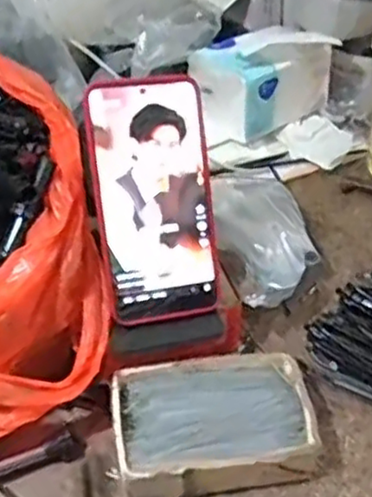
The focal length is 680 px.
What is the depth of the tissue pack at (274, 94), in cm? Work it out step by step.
Edge pixels: (197, 84), (341, 43)
Real size across the line of sight ≈ 16.9 cm
Size in pixels = √((341 − 197)² + (84 − 43)²) = 150 px
Depth = focal length × real size ÷ size in pixels = 680 × 16.9 ÷ 150 = 76.6 cm
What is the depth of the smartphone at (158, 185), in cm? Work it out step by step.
Edge pixels: (138, 79), (165, 320)
Real size across the line of sight ≈ 16.5 cm
Size in pixels = √((165 − 138)² + (320 − 79)²) = 243 px
Depth = focal length × real size ÷ size in pixels = 680 × 16.5 ÷ 243 = 46.2 cm
